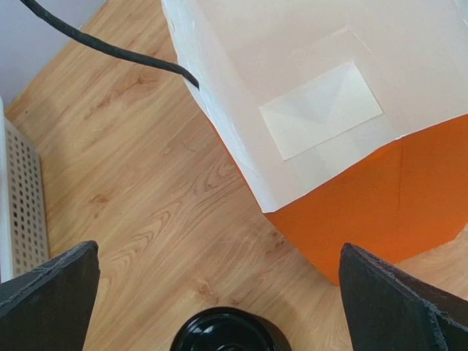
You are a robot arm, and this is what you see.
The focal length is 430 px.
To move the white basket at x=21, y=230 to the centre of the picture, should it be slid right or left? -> right
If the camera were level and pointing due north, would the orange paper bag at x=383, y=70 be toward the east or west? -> east
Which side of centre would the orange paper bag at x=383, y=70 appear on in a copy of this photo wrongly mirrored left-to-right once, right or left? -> left
